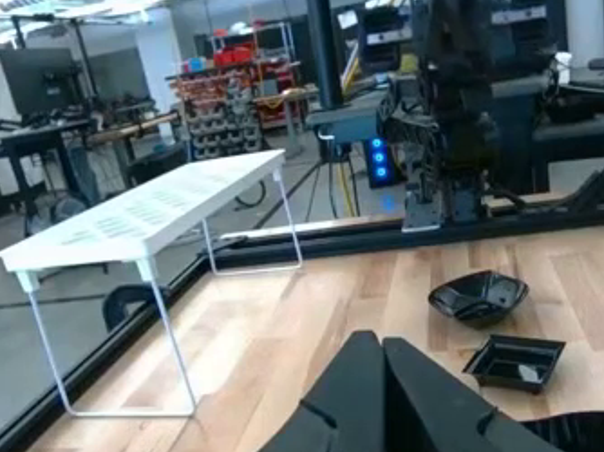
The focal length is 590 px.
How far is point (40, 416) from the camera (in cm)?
49.1
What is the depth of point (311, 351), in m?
0.512
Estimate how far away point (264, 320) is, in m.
0.590
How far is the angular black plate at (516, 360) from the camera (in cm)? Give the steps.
Physical size: about 5.4 cm
Edges: (475, 355), (552, 368)
Size in the image = sqrt((552 - 475)^2 + (368 - 355)^2) = 78 px
Distance from the camera = focal length * physical size / size in the image = 590 * 5.4 / 78 = 40.8 cm
